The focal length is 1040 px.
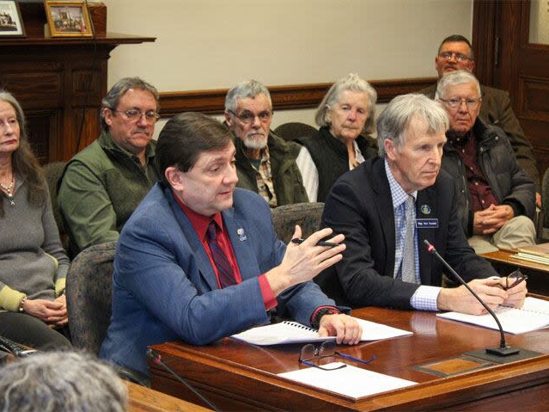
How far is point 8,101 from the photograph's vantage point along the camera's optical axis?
390 cm

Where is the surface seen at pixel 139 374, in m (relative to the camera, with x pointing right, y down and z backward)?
(-0.35, 0.44, -2.71)

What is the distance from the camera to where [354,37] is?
6.59 meters

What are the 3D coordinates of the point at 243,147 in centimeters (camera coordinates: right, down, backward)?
(-14, -26, -455)

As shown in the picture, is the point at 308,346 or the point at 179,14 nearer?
the point at 308,346

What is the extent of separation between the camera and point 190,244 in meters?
2.72

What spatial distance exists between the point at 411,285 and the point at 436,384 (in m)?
0.79

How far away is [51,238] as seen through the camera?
157 inches

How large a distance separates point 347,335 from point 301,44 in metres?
3.94

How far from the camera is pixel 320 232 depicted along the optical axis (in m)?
2.60

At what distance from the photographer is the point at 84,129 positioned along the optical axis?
5071 millimetres

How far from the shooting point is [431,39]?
703 cm

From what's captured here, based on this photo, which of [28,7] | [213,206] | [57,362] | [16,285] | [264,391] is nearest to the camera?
[57,362]

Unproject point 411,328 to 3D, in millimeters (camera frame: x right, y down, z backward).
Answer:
(371, 331, -2797)

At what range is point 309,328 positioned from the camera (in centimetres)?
276

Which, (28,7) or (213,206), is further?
(28,7)

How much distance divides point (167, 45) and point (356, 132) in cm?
139

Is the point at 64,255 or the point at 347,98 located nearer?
the point at 64,255

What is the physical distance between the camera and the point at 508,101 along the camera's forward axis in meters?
5.95

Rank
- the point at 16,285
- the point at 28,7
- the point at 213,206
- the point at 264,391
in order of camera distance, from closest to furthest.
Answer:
the point at 264,391, the point at 213,206, the point at 16,285, the point at 28,7

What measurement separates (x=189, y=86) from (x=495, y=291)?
3.20m

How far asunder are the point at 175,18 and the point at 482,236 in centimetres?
211

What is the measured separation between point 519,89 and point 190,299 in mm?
4930
